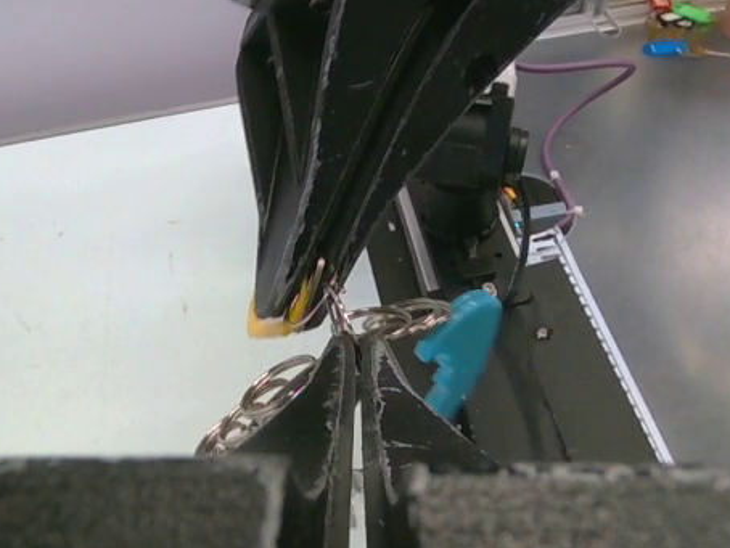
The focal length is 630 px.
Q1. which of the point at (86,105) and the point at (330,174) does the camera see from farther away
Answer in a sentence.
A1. Comparing the point at (330,174) and the point at (86,105), the more distant object is the point at (86,105).

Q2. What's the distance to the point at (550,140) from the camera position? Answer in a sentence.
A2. The depth at the point at (550,140) is 0.627 meters.

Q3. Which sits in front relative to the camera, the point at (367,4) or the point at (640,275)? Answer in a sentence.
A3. Comparing the point at (367,4) and the point at (640,275), the smaller distance from the camera belongs to the point at (367,4).

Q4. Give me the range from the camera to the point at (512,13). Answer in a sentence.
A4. The estimated depth of the point at (512,13) from the camera is 0.127 meters.

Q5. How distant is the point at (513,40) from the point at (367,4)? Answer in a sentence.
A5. The point at (367,4) and the point at (513,40) are 0.033 meters apart.

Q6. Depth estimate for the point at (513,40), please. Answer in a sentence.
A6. From the viewpoint of this photo, the point at (513,40) is 0.133 meters away.

